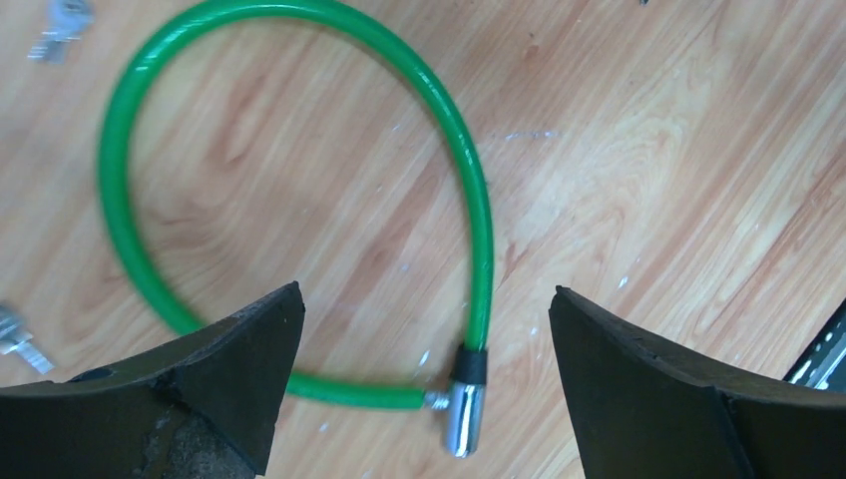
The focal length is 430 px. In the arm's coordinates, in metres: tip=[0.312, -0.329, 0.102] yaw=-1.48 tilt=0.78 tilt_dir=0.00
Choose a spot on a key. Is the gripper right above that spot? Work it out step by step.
Key: pixel (22, 348)
Going straight down, the gripper lands at: (412, 256)
Error right in the picture ≈ -0.200 m
Error up in the picture ≈ -0.047 m
Picture right, in the arm's axes = (cos(yaw), sin(yaw)) = (cos(-1.48), sin(-1.48)) = (0.091, -0.996)
Picture up, in the arm's axes = (-sin(yaw), cos(yaw)) = (0.996, 0.091)
Move = error right × picture right + error up × picture up = -0.200 × (0.091, -0.996) + (-0.047) × (0.996, 0.091) = (-0.065, 0.195) m
New position = tip + move = (0.312, -0.329) + (-0.065, 0.195) = (0.247, -0.134) m
Distance to move = √((-0.065)² + 0.195²) = 0.206 m
Lined up (within 0.02 m)? 0.206 ≥ 0.02, so no
